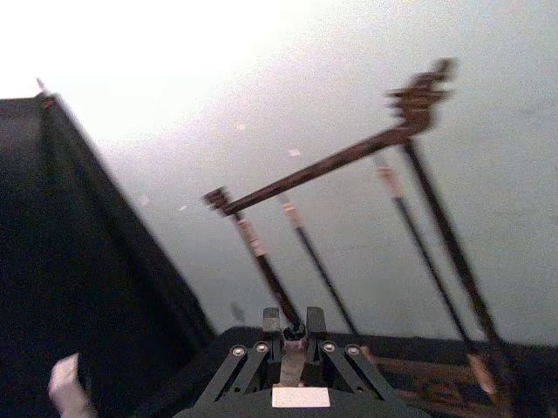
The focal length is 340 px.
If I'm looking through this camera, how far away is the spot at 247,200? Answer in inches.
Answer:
16.1in
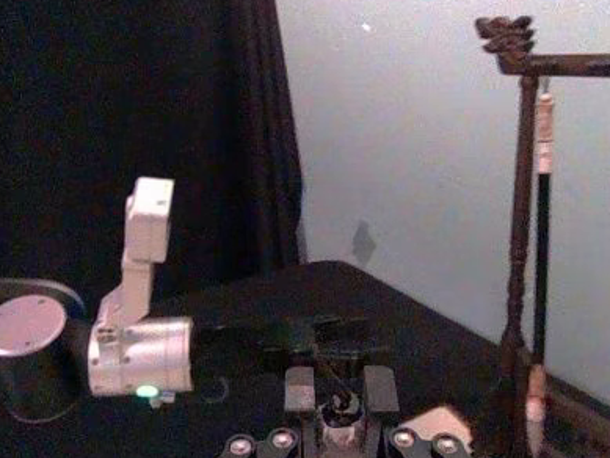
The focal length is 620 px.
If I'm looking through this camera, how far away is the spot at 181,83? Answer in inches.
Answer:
40.4in
